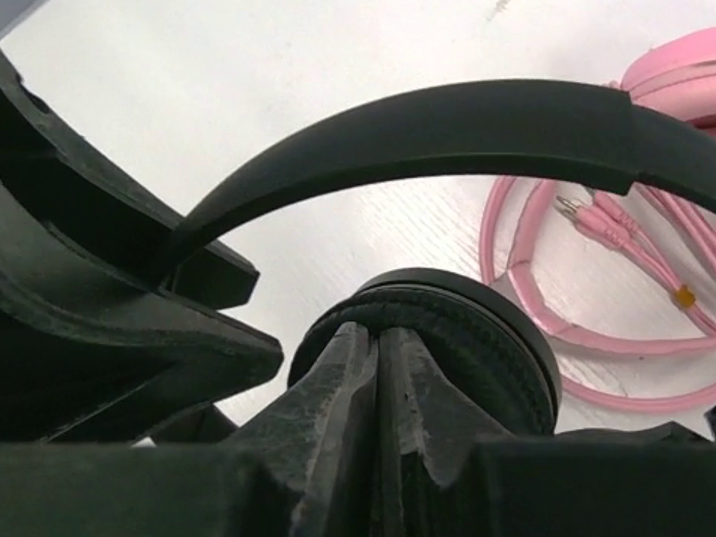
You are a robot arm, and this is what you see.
- measured depth of the spot at <202, 341>: 13.3 cm
- the spot at <41, 335> camera distance: 10.7 cm
- the black headphones at <462, 142> range from camera: 9.4 cm
- depth reading for the spot at <353, 66>: 45.0 cm
- the spot at <679, 337> depth from viewpoint: 37.0 cm
